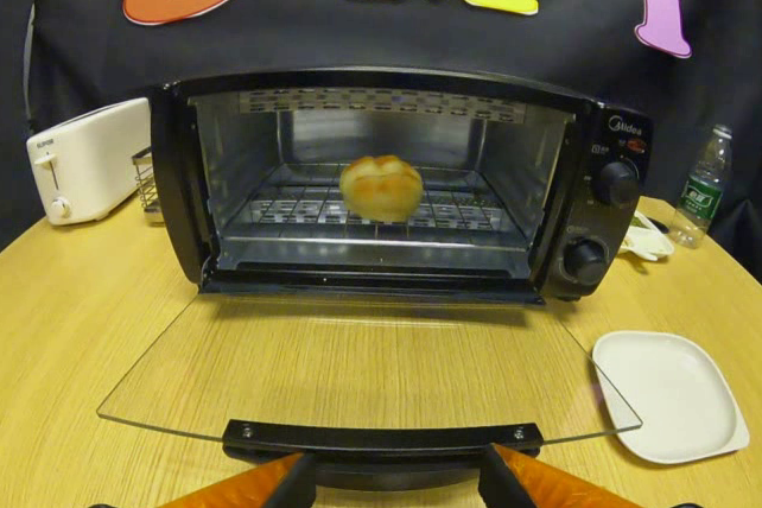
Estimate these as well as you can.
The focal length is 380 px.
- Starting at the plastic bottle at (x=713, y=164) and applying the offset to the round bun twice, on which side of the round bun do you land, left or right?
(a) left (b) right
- (a)
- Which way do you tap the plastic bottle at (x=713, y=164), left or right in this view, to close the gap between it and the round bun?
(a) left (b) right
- (a)
